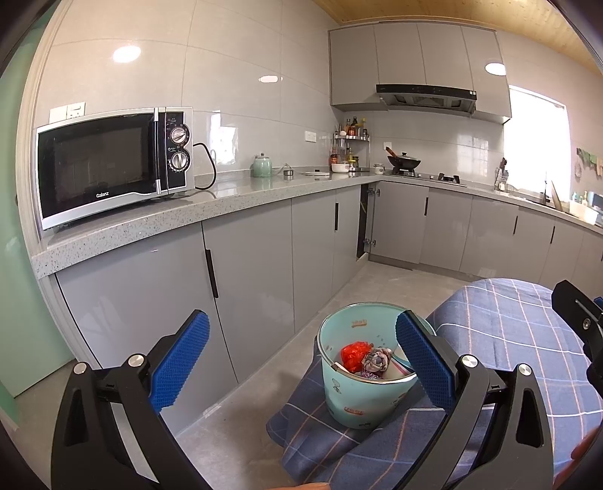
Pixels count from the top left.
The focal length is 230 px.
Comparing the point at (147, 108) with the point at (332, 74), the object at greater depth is the point at (332, 74).
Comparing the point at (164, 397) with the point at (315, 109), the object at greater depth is the point at (315, 109).
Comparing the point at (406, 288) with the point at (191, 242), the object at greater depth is the point at (406, 288).
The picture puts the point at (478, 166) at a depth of 1.70 metres.
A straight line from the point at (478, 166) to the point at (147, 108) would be 2.53 metres long.
